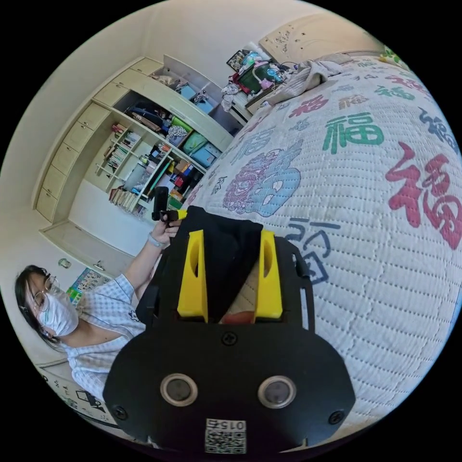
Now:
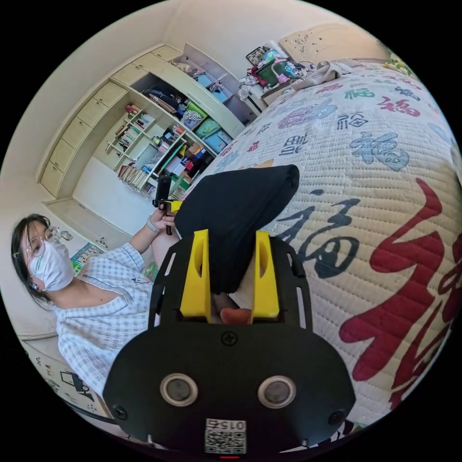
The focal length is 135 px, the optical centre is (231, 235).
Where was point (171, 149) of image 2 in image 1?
[158, 168]
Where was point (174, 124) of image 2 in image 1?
[159, 142]
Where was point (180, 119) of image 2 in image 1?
[165, 136]
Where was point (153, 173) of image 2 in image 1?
[142, 194]
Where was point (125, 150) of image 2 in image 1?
[115, 171]
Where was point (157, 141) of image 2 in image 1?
[145, 160]
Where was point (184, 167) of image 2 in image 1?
[174, 184]
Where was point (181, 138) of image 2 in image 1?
[168, 156]
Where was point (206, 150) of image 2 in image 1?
[194, 166]
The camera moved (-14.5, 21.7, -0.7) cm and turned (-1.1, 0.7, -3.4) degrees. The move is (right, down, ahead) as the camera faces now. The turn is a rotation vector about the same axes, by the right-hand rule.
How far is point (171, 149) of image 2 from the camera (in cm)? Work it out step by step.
Same point in image 1: (158, 168)
Lens distortion: too large to triangulate
Depth by eye ≈ 174.0 cm
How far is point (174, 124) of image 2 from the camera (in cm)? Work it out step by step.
Same point in image 1: (159, 142)
Lens distortion: too large to triangulate
Depth by eye ≈ 162.9 cm
